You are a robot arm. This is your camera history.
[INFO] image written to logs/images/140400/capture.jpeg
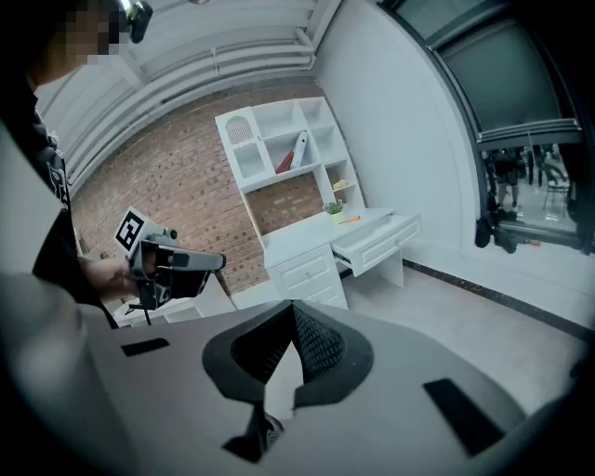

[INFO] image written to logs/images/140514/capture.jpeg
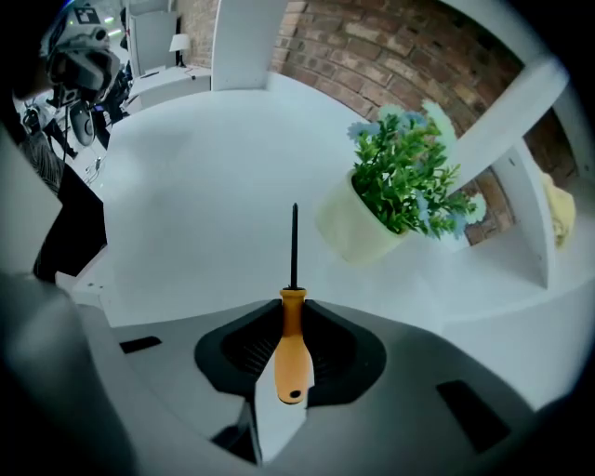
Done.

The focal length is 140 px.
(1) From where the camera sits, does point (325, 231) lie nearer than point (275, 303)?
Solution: nope
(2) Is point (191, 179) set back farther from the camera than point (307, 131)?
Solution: nope
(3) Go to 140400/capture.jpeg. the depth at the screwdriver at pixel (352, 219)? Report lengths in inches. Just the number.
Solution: 39.7
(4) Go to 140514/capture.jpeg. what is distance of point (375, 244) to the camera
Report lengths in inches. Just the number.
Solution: 6.0
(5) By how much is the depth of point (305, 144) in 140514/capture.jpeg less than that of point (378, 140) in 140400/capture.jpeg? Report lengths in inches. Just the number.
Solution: 29.6
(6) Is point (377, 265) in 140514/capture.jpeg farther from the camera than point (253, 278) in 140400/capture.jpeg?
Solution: nope
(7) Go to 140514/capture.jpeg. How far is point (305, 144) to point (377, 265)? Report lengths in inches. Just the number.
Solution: 11.3
